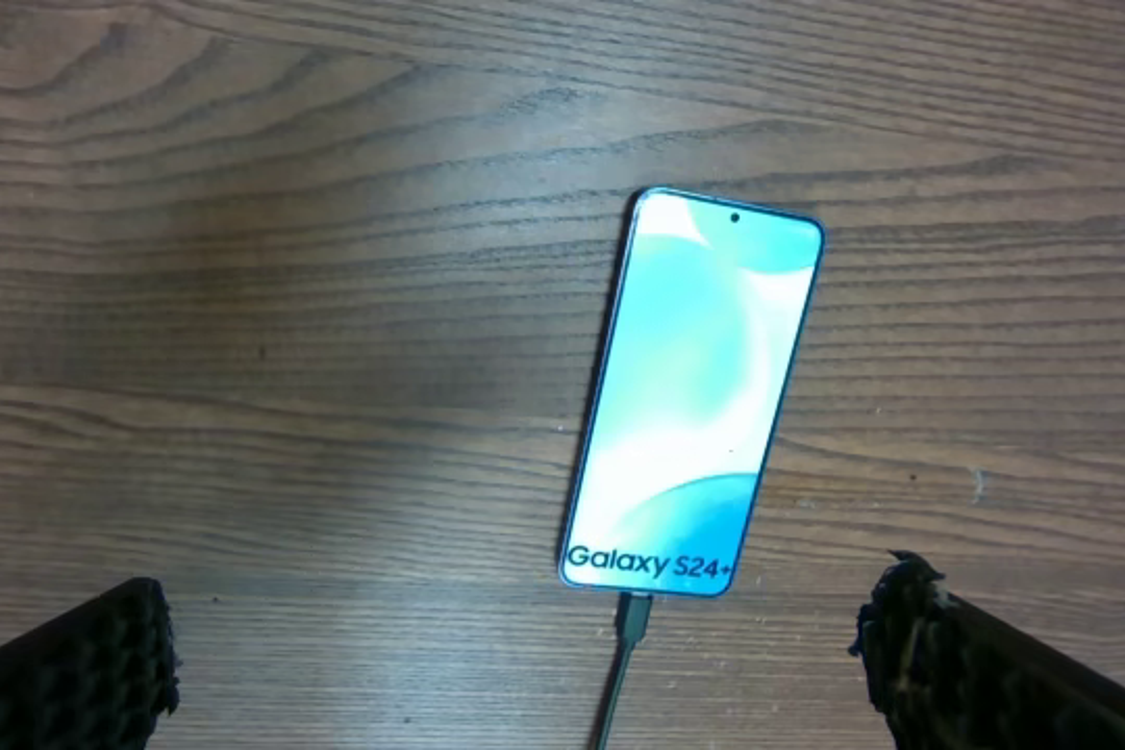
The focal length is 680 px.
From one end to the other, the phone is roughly sixteen centimetres.
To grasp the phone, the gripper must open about seven centimetres.
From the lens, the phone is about twenty-five centimetres away.
